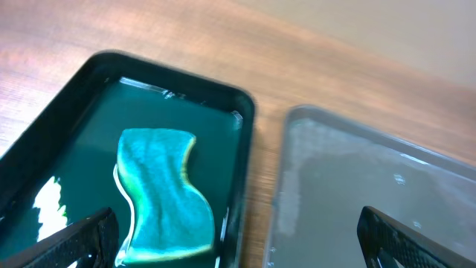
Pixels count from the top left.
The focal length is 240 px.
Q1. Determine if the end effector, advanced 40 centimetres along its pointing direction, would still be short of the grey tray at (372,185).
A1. No.

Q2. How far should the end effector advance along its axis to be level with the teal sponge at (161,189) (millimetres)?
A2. 91 millimetres.

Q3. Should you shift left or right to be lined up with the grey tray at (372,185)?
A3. Right.

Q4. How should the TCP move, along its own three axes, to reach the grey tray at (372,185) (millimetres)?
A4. Right by 171 millimetres, down by 120 millimetres and forward by 176 millimetres.

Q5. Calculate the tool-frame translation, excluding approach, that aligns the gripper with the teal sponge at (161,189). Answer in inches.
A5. Left by 2.5 inches and down by 2.3 inches.

